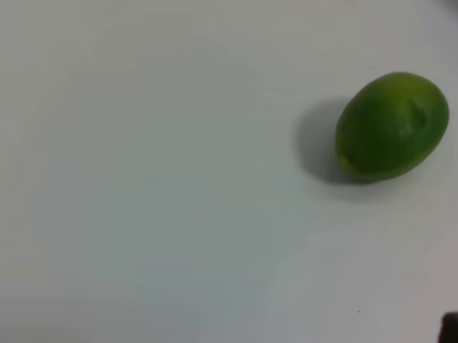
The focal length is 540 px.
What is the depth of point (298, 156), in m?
0.424
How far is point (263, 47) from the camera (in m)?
0.473
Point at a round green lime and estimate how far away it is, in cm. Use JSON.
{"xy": [392, 126], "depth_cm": 35.8}
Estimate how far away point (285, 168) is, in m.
0.419
